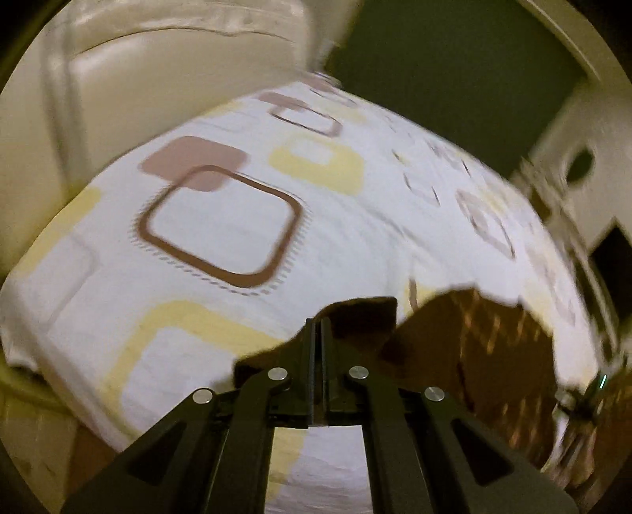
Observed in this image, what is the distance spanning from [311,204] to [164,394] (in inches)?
14.07

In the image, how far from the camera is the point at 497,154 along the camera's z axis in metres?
2.16

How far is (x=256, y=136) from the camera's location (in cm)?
51.1

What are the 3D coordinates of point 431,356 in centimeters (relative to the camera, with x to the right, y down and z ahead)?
(14.5, 11.5, 26.7)

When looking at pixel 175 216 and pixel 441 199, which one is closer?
pixel 175 216

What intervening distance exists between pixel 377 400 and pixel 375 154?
71.4cm

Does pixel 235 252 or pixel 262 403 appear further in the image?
pixel 235 252

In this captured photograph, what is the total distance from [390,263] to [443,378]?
198 millimetres

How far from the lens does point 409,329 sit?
0.925ft

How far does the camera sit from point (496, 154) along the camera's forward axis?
2170 millimetres

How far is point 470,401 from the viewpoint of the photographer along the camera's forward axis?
0.824ft

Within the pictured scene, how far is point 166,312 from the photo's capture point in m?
0.23

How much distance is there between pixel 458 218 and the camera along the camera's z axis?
22.65 inches

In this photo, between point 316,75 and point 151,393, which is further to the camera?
point 316,75

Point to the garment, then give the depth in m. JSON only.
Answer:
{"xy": [494, 348], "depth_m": 0.324}

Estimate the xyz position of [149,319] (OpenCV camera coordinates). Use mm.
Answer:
(-181, 58, 212)

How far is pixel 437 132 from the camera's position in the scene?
7.362ft

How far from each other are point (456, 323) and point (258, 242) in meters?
0.33
